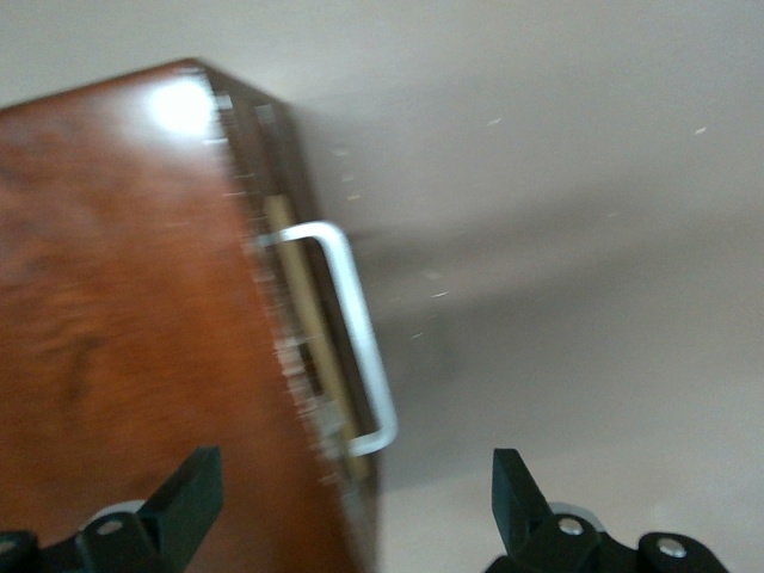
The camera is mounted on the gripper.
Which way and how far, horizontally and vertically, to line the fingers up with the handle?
Left by 2.0 cm, then up by 8.0 cm
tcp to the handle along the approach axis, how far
12.6 cm
